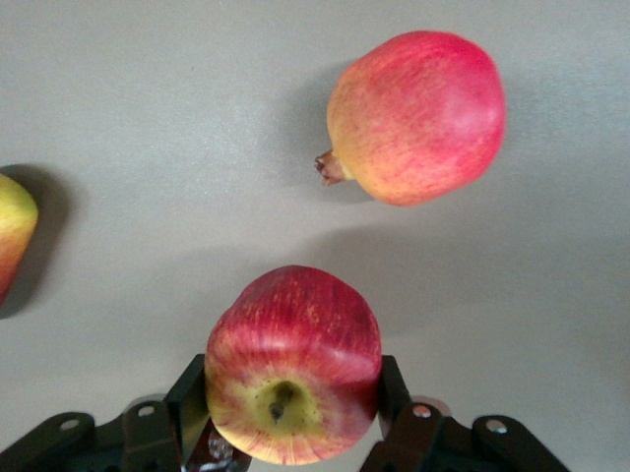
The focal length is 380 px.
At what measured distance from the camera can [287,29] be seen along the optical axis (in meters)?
0.200

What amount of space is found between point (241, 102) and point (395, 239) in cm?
11.7

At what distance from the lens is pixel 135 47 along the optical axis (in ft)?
0.674

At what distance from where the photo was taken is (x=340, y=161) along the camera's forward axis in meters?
0.174

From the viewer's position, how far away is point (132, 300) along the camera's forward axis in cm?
24.5

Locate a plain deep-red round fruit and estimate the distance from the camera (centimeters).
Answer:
[417, 116], 14.2 centimeters

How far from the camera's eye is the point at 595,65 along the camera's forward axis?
19.9cm

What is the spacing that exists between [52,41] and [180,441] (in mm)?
218

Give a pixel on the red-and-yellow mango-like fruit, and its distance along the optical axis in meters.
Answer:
(11, 236), 0.203 meters

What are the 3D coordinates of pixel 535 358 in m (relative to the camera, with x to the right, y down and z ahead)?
(0.140, 0.076, 0.243)

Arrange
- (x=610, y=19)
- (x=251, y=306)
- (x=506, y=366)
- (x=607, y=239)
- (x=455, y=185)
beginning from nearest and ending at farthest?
(x=251, y=306) < (x=455, y=185) < (x=610, y=19) < (x=607, y=239) < (x=506, y=366)

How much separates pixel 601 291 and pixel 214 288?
23.8 cm

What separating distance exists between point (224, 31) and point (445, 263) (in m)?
0.180

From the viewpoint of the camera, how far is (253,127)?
8.42 inches

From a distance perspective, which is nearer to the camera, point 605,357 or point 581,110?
point 581,110

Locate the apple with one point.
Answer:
(294,370)

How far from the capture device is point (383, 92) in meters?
0.145

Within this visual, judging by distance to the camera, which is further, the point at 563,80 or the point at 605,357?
the point at 605,357

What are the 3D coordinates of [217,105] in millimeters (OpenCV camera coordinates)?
(-56, -75, 211)

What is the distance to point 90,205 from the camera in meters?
0.230
